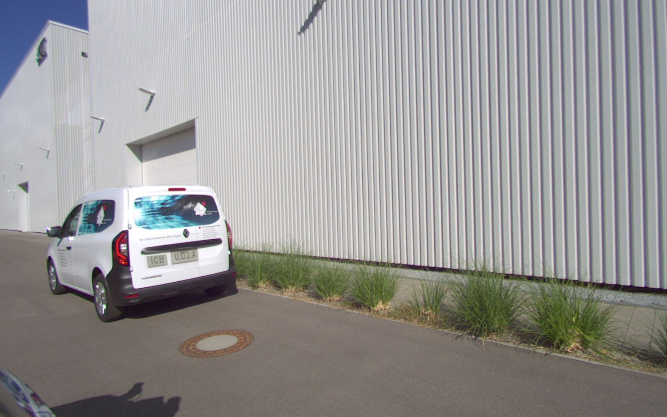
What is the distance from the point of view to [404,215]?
7.36 metres

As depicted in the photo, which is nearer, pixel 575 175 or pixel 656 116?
pixel 656 116

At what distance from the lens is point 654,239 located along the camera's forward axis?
4967 mm

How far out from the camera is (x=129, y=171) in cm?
1707

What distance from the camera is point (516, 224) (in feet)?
19.7

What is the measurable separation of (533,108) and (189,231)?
5.41m

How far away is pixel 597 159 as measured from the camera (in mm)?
5355

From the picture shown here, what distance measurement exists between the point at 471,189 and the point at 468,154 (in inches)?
22.7

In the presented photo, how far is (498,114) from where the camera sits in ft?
20.1

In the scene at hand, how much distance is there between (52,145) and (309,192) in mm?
25691

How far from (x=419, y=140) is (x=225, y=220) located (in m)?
3.82

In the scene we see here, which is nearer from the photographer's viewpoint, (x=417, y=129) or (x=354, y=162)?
(x=417, y=129)

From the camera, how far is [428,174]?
23.2 feet

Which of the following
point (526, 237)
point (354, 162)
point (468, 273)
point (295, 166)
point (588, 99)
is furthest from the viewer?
point (295, 166)

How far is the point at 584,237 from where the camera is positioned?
5.46 metres

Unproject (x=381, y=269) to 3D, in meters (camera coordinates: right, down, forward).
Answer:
(0.98, 1.21, 7.75)

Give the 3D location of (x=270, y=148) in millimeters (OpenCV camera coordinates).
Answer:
(-1673, -1553, 10030)

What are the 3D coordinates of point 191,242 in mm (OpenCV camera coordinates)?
(-1953, 447, 5170)

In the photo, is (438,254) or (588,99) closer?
(588,99)

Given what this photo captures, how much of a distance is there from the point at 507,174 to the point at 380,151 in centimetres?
249

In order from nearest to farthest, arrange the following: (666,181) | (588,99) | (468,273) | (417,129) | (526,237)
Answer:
(666,181)
(588,99)
(526,237)
(468,273)
(417,129)

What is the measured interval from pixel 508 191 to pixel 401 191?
6.35ft

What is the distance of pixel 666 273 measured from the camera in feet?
15.9
